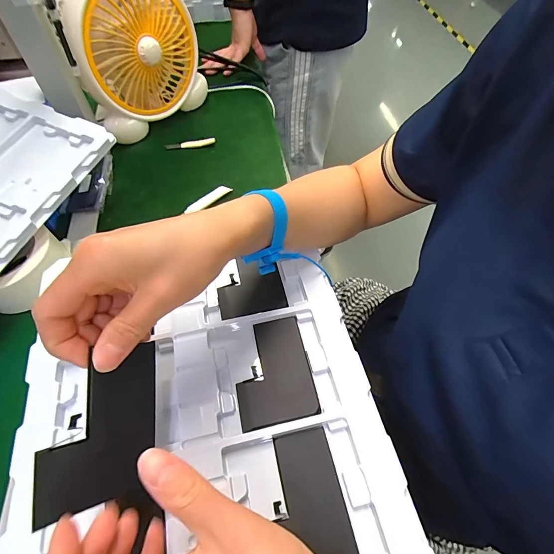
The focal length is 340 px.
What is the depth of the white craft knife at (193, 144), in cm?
60.4
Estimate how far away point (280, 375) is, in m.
0.30
